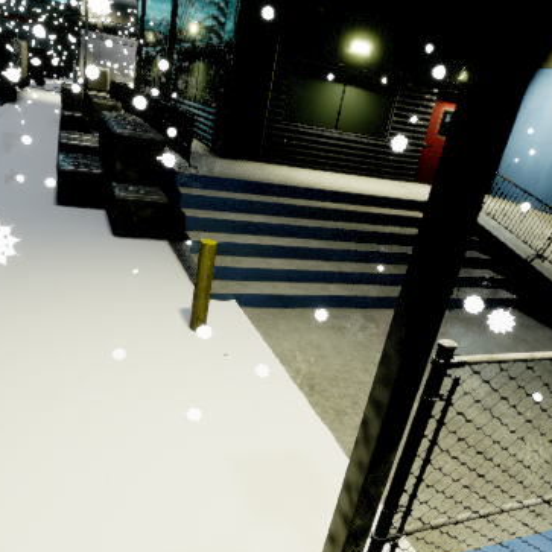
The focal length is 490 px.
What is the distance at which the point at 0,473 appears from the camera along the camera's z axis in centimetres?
347

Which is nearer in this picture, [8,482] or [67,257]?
[8,482]

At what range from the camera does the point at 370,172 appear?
1342 centimetres

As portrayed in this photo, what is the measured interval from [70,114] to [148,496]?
843 inches

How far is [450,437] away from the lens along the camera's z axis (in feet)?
17.0

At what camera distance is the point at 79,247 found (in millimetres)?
8292

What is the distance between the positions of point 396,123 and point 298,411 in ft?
33.8

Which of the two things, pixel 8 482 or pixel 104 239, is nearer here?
pixel 8 482

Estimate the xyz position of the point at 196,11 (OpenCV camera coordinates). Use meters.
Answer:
(-2.35, -7.74, 14.80)

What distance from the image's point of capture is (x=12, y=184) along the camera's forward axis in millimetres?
11421

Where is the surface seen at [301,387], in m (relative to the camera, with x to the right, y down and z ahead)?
(0.29, 1.31, 5.59)

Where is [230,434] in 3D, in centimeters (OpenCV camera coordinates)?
(-42, 145, 436)

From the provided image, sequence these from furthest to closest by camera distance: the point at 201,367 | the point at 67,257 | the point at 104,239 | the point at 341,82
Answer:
the point at 341,82
the point at 104,239
the point at 67,257
the point at 201,367

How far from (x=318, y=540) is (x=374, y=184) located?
994cm

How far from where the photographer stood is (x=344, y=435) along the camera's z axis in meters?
4.86

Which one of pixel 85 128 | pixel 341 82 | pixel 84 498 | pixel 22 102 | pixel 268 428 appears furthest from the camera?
pixel 22 102

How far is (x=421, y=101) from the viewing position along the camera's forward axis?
13.2 meters

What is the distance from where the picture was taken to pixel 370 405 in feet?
8.86

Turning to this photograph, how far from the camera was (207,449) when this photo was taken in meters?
4.11

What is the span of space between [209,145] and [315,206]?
4.96 meters

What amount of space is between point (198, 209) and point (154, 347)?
3685 millimetres

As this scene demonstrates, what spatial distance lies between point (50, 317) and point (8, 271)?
5.19 ft

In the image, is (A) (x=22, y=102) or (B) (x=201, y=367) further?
(A) (x=22, y=102)
